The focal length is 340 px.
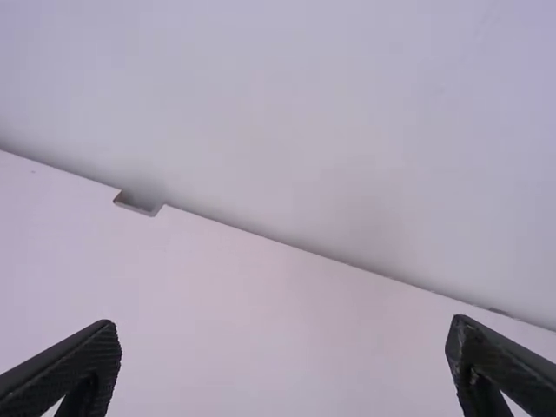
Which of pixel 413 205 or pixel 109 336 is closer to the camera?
pixel 109 336

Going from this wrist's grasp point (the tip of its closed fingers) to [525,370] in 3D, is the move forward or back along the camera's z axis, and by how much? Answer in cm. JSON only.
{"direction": "back", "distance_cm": 3.0}

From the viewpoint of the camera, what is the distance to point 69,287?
38.2 centimetres

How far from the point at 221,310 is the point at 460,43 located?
379 millimetres

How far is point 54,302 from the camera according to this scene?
36.5 centimetres

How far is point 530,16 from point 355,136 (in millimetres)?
187

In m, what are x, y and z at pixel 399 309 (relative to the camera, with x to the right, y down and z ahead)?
(0.169, 0.137, 0.478)

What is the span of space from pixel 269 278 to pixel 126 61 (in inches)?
12.78

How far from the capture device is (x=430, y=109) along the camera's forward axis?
14.41 inches

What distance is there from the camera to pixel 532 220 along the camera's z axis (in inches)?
16.58

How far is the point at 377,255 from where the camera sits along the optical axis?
1.689ft

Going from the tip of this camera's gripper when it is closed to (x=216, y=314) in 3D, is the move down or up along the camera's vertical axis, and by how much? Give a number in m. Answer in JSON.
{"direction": "down", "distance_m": 0.087}

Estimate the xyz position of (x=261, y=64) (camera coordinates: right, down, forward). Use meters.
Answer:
(-0.019, -0.163, 0.375)

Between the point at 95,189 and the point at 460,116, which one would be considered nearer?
the point at 460,116

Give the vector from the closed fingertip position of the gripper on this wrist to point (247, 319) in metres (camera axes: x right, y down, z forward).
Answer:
(-0.039, 0.093, 0.314)

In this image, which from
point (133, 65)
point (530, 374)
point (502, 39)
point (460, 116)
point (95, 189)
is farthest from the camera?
point (95, 189)

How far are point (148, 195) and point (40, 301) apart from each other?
0.216 metres

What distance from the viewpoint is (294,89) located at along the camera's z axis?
0.384 meters

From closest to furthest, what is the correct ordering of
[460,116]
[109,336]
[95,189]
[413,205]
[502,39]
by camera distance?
1. [109,336]
2. [502,39]
3. [460,116]
4. [413,205]
5. [95,189]

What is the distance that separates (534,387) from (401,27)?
1.125 feet

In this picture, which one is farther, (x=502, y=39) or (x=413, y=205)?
(x=413, y=205)

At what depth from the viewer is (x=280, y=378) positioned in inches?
14.50

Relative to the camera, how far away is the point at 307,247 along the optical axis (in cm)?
53.3

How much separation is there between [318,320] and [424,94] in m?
0.291

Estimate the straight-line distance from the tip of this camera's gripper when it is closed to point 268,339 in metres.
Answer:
0.323

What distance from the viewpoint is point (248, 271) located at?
46.1cm

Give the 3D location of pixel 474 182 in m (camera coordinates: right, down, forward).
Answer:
(0.235, -0.037, 0.407)
